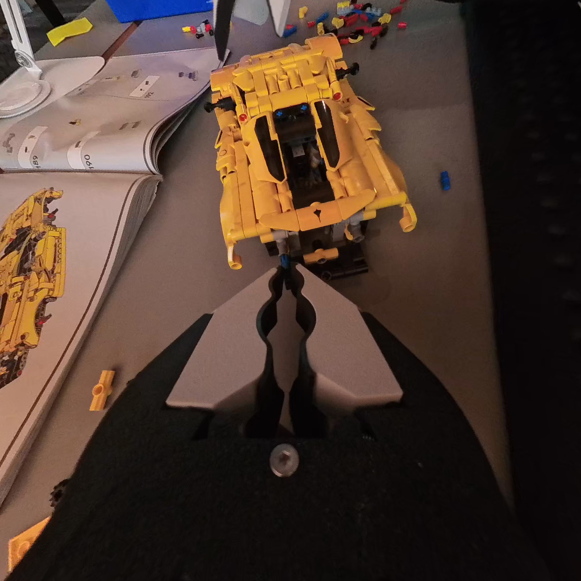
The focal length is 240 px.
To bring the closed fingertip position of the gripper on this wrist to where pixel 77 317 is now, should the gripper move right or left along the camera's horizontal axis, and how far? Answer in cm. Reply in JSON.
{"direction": "left", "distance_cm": 16.2}

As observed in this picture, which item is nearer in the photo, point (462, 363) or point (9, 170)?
point (462, 363)

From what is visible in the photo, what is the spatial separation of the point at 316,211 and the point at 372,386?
0.330ft

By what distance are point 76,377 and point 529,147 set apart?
36.0 cm

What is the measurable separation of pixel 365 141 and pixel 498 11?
0.269 metres

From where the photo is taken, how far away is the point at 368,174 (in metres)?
0.148

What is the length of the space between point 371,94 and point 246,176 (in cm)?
19.8

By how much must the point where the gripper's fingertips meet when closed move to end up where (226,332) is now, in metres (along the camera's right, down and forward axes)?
(-0.023, 0.029, -0.066)

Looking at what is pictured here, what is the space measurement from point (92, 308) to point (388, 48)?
1.367ft

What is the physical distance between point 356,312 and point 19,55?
2.001ft

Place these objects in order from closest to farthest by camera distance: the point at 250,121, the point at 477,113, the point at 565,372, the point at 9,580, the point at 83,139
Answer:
the point at 9,580 < the point at 565,372 < the point at 250,121 < the point at 477,113 < the point at 83,139

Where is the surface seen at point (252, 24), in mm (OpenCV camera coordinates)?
(-56, -397, 364)

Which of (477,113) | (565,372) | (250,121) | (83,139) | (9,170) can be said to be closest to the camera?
(565,372)

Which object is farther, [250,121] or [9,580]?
[250,121]

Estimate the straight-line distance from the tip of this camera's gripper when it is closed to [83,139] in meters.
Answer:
0.269

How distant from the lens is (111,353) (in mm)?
174

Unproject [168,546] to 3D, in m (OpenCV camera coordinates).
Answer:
(-0.020, 0.041, 0.039)

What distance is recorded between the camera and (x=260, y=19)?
0.875ft

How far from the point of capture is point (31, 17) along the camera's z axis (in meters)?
2.614

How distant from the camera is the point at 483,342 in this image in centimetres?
14.6

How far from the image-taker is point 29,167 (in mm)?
256

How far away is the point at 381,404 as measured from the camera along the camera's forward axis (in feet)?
0.211

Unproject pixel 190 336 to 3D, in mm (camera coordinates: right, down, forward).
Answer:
(-35, 16, 85)

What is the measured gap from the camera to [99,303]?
18.9 centimetres

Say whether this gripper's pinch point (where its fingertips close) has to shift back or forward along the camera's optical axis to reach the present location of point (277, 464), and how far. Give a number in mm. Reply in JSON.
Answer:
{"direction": "back", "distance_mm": 103}

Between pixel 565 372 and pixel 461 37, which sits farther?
pixel 461 37

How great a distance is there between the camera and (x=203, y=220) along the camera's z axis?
0.216 m
